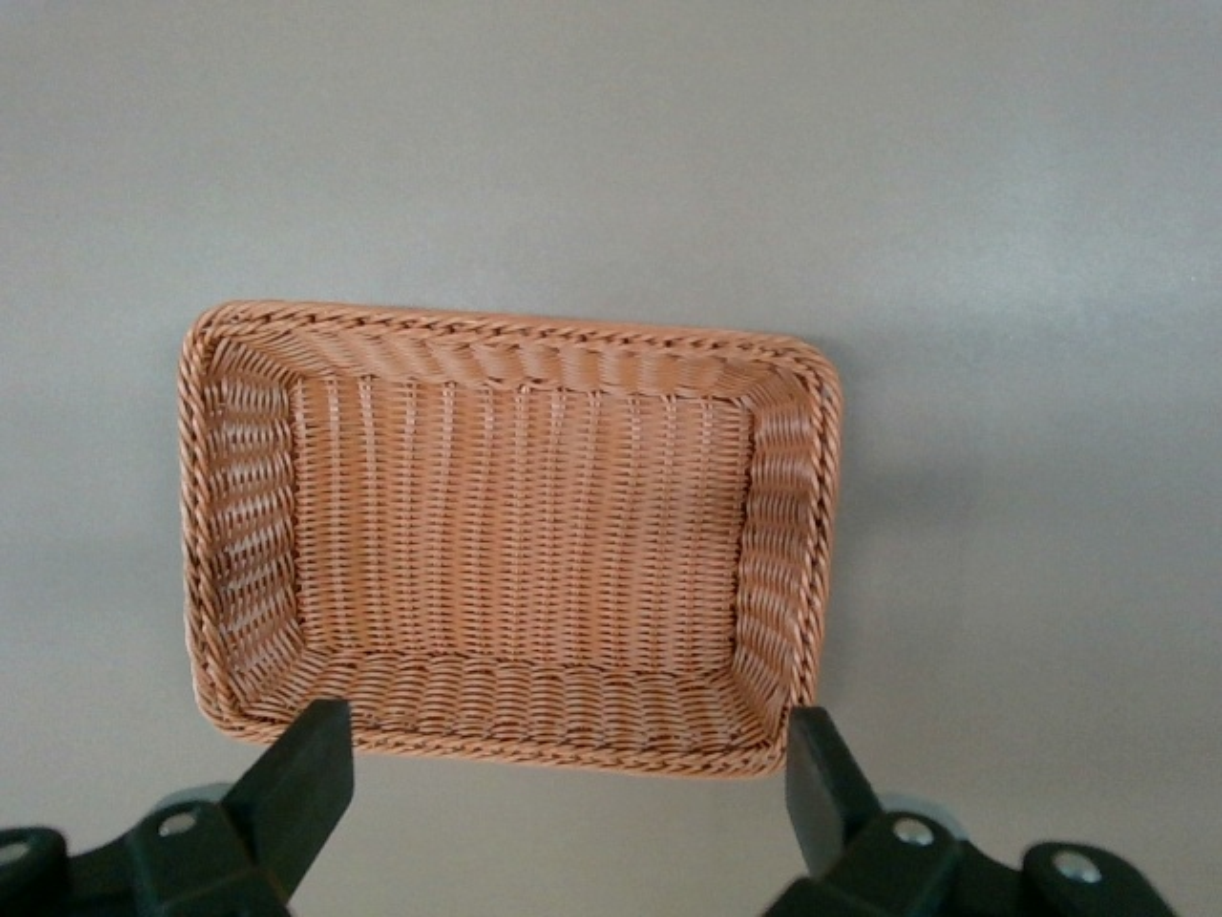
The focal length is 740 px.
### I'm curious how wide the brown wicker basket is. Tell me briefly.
My estimate is 242 millimeters.

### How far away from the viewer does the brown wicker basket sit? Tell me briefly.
About 451 millimeters from the camera.

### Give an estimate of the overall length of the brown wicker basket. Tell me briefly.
344 millimeters end to end.

